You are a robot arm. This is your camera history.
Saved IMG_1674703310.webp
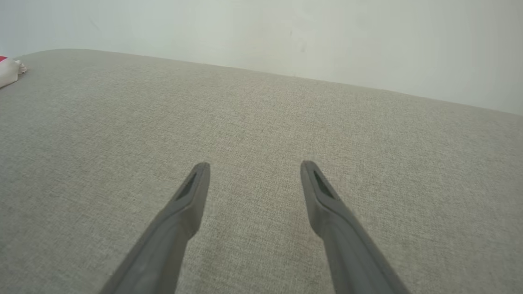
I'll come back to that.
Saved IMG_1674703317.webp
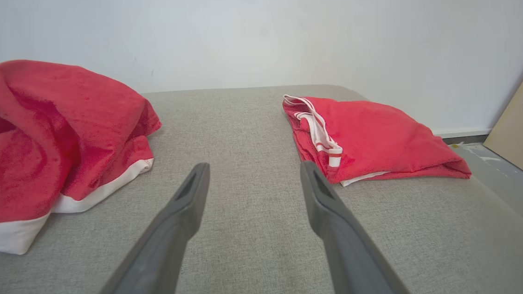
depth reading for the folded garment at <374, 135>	27.2 centimetres.
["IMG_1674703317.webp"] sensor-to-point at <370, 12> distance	61.9 centimetres.
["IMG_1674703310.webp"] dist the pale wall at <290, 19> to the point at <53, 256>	49.6 centimetres.
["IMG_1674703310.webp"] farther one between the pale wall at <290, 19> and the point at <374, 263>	The pale wall at <290, 19>.
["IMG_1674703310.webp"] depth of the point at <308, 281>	11.6 centimetres.
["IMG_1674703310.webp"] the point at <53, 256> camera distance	12.6 centimetres.
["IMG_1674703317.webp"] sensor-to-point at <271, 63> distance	64.7 centimetres.
